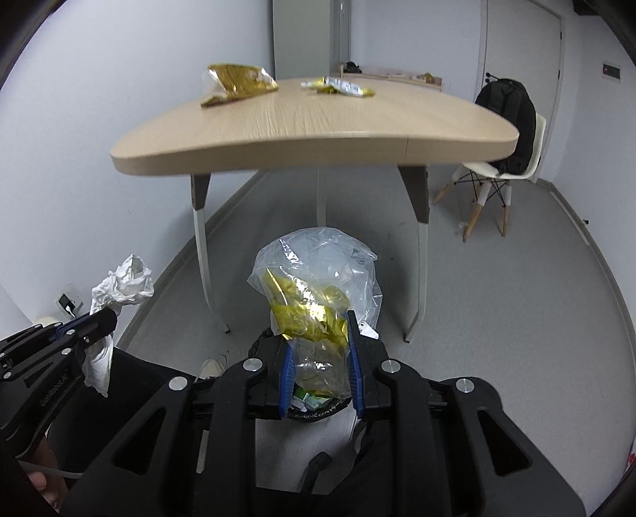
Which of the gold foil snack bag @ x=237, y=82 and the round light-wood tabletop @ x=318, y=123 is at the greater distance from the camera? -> The gold foil snack bag
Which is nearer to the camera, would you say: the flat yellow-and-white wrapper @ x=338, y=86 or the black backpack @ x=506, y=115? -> The flat yellow-and-white wrapper
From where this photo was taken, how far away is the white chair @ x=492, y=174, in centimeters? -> 85.9cm
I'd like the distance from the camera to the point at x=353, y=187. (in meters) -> 1.545m
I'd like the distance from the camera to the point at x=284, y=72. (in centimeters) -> 125.7cm
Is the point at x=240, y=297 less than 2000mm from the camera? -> Yep
